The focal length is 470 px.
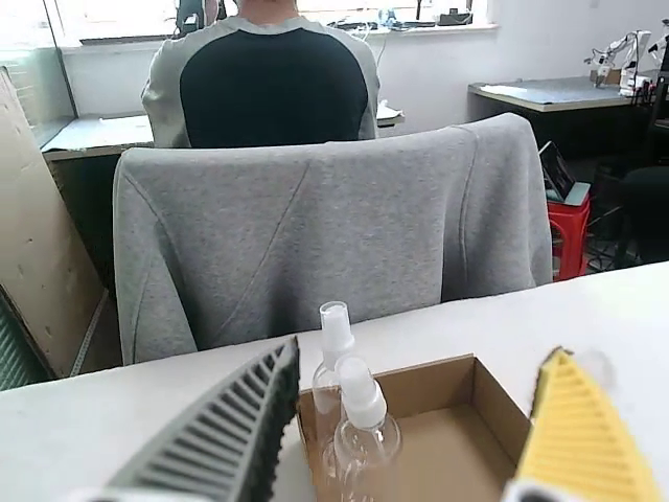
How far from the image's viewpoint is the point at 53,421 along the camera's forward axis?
0.441 meters

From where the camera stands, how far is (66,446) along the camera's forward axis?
16.26 inches

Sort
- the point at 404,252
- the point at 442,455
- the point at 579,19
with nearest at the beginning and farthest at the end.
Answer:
the point at 442,455, the point at 404,252, the point at 579,19

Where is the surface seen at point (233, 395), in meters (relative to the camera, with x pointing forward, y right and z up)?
(0.099, -0.021, -0.030)

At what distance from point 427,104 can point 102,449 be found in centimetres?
193.9

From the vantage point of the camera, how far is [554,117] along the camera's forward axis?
1.753m

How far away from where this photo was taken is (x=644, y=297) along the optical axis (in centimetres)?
55.2

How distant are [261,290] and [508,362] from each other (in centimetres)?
27.3

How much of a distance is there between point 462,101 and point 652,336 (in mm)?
1783

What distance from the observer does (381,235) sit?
52.7 centimetres

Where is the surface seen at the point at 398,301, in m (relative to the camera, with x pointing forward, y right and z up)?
(0.554, 0.073, -0.058)

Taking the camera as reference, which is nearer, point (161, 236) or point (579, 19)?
point (161, 236)

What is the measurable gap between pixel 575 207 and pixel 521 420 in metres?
1.155

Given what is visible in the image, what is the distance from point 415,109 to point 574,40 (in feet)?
2.498

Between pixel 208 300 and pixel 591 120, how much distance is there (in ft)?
5.734

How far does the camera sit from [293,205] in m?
0.500

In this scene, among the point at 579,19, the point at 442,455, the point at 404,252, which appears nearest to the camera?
the point at 442,455

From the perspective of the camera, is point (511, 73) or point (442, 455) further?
point (511, 73)

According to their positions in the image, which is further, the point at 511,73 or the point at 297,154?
the point at 511,73

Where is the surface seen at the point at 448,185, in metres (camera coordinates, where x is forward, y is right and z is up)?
(0.536, 0.128, 0.076)

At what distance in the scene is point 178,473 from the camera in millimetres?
80

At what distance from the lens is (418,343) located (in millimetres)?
502

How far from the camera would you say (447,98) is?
207.2 centimetres
